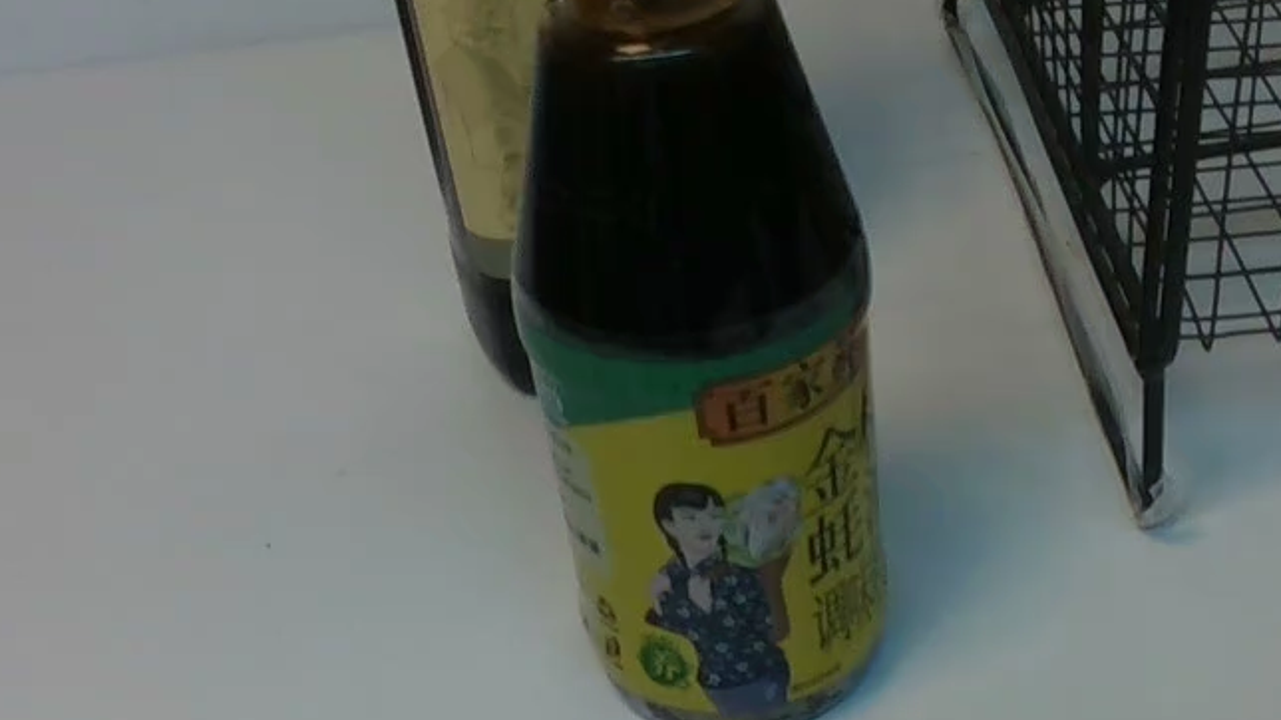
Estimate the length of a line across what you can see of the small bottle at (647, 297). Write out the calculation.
Real size ~ 5.5 cm
Edges: (516, 304), (869, 287)
Apparent size = sqrt((869 - 516)**2 + (304 - 287)**2) = 353 px
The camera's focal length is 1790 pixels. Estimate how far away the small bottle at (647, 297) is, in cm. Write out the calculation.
Distance = focal length * real size / apparent size = 1790 * 5.5 / 353 = 27.9 cm
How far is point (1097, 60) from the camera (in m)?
0.346
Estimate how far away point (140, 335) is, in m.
0.439
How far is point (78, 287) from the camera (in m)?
0.456
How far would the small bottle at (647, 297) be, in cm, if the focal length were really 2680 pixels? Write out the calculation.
Distance = focal length * real size / apparent size = 2680 * 5.5 / 353 = 41.8 cm
